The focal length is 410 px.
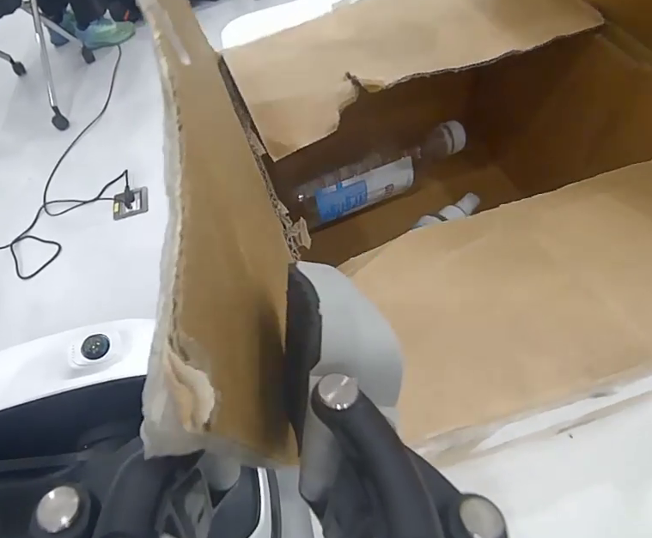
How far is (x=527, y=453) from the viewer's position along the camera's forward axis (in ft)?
0.955

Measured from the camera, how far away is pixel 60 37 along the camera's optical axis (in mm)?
1867

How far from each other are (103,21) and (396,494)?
2357 mm

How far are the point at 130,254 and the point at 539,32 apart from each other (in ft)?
3.915

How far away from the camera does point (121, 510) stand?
0.198ft

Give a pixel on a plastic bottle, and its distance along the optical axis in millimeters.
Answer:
[358, 190], 379 millimeters

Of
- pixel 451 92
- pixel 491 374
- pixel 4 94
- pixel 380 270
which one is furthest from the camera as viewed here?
pixel 4 94

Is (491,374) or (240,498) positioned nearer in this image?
(491,374)

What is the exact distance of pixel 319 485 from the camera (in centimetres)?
8.6

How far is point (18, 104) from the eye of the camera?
5.499 ft

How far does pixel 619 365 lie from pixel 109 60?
2212 mm

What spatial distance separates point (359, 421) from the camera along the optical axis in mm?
80

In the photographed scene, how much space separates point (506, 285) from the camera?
0.621 ft

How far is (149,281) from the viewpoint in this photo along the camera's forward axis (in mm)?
1145

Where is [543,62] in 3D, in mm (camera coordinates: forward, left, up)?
(325, -160, 153)

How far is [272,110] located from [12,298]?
4.262 feet

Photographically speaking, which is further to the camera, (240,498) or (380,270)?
(240,498)

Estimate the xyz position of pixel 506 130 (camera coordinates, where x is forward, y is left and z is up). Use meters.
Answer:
(0.383, -0.156, 0.121)
